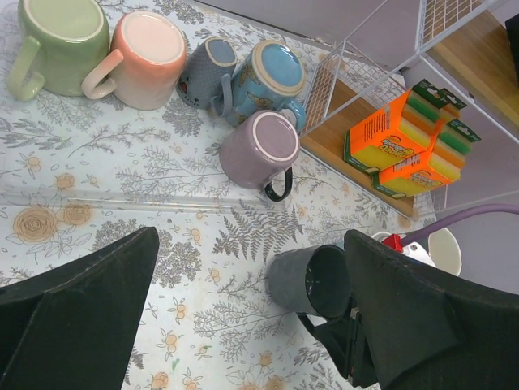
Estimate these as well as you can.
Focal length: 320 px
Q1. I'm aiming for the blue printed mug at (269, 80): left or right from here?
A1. right

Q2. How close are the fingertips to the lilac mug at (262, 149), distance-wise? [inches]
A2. approximately 10 in

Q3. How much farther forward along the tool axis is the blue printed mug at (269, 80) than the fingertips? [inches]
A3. approximately 11 in

